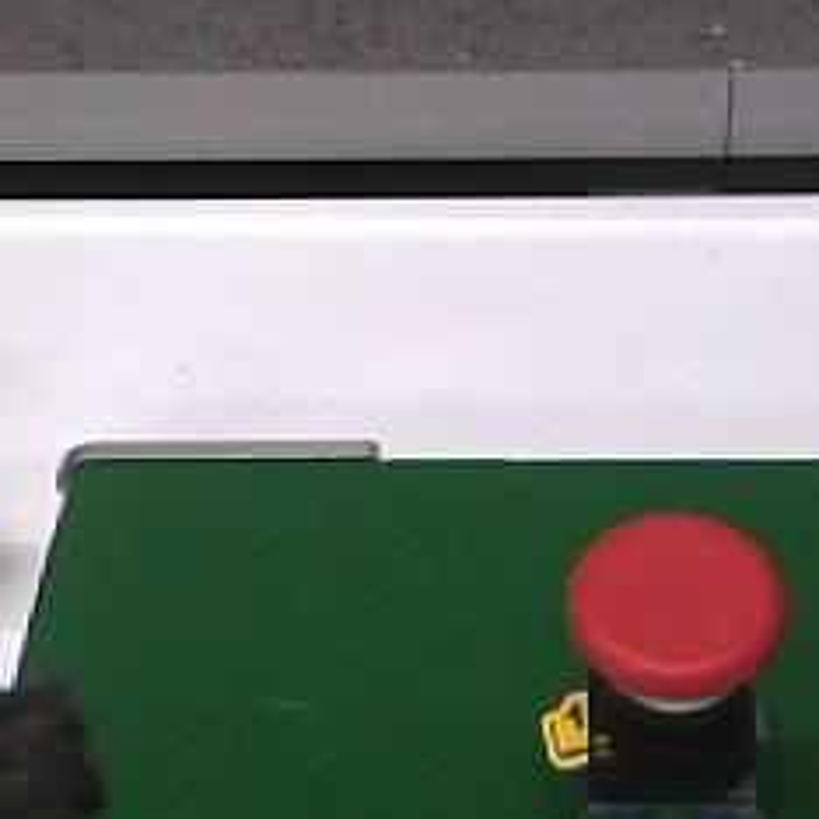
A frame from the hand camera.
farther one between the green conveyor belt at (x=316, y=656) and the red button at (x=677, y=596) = green conveyor belt
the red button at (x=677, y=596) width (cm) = 3.8
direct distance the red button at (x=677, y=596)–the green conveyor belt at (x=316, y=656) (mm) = 109
